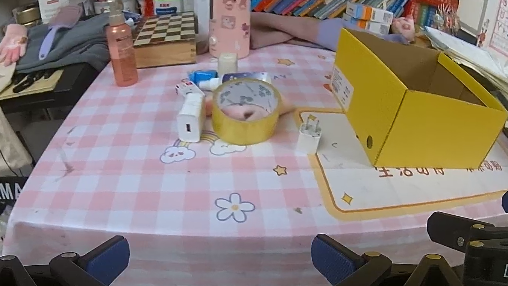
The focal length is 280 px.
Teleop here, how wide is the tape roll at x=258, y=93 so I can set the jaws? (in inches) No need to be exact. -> 3 in
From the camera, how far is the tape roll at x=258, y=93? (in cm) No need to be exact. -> 38 cm
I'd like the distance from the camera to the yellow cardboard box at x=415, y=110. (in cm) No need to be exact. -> 26 cm
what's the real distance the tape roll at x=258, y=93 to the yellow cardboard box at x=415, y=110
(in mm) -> 212 mm
